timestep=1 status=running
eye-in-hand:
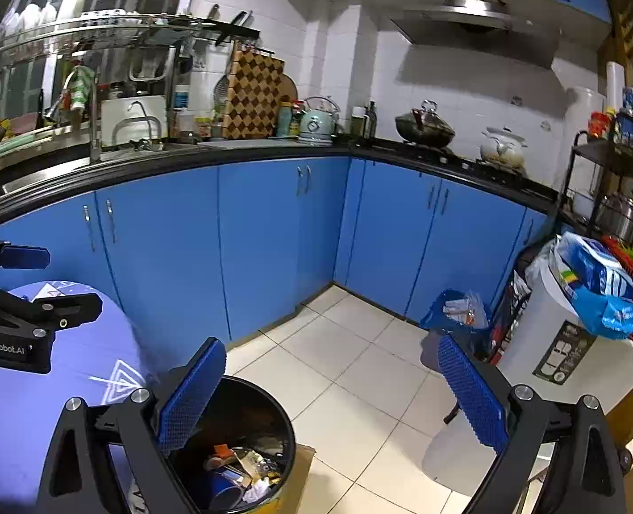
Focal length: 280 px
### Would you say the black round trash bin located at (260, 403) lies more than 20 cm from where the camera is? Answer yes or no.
Yes.

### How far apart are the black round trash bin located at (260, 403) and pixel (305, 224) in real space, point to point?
Approximately 88.1 cm.

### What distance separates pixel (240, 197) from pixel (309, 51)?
Approximately 120.9 cm.

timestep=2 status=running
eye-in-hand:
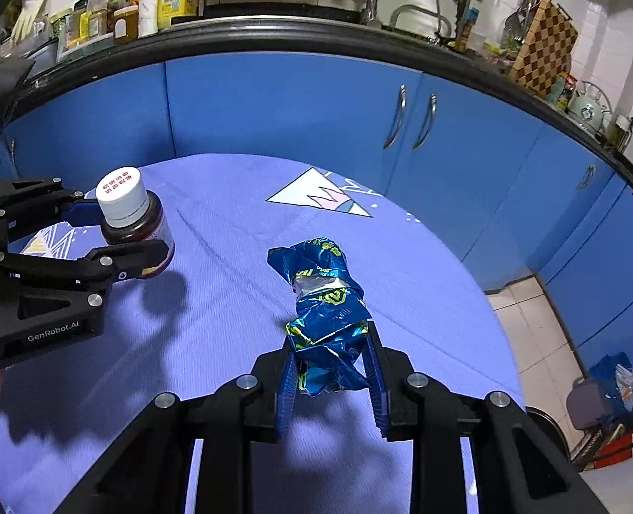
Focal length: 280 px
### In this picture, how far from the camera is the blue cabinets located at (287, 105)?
Approximately 34.5 cm.

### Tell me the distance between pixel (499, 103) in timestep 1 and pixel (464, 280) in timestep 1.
Approximately 104.2 cm.

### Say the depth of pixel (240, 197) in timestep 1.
Approximately 84.3 cm.

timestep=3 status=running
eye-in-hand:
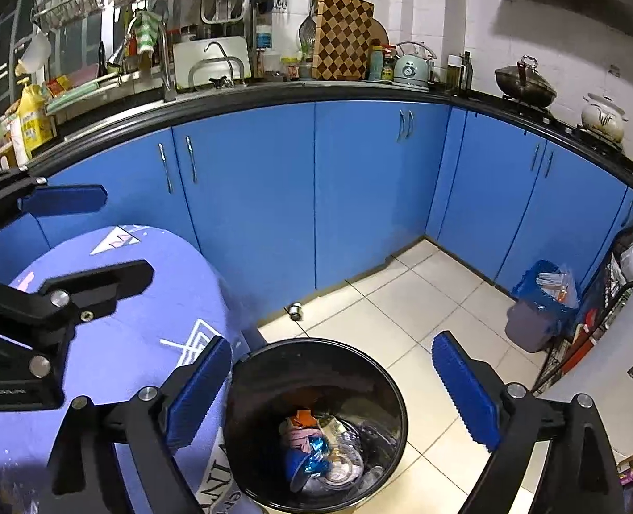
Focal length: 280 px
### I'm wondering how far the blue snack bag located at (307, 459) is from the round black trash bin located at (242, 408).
Approximately 14.1 cm.

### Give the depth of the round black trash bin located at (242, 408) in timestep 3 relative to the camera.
Approximately 33.7 cm.

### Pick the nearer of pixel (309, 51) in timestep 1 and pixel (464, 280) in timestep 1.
Pixel (464, 280) in timestep 1.

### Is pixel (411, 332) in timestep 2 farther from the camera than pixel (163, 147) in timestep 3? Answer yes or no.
No.

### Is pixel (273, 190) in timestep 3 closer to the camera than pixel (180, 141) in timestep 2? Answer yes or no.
No.

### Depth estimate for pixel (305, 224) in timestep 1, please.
Approximately 116.3 cm.

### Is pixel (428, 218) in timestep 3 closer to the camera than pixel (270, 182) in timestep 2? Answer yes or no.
No.

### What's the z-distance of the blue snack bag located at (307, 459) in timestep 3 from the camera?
Approximately 35.0 cm.

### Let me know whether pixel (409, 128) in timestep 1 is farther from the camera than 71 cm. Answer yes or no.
Yes.

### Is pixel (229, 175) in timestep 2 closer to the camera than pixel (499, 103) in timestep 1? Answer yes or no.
Yes.

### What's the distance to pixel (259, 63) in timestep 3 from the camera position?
Approximately 87.8 cm.

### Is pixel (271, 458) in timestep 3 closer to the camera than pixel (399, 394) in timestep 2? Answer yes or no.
No.

